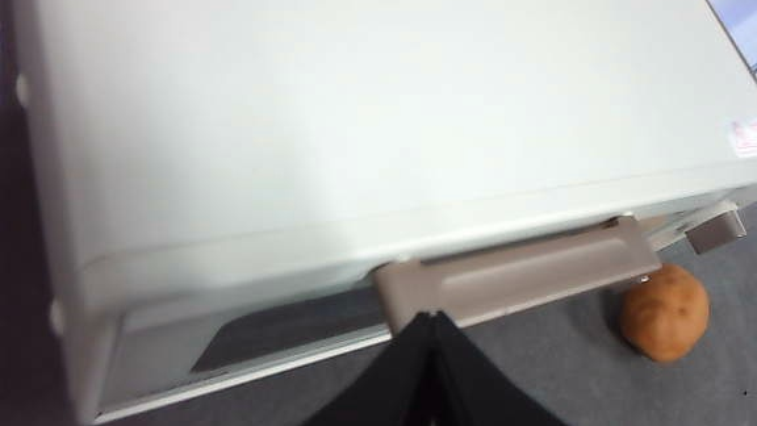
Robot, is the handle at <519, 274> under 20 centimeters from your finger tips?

yes

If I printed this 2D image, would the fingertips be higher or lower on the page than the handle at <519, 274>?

lower

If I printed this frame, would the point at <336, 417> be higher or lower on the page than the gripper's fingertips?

lower

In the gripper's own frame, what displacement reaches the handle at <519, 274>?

3.2 centimeters to the right; 2.9 centimeters down; 9.5 centimeters forward

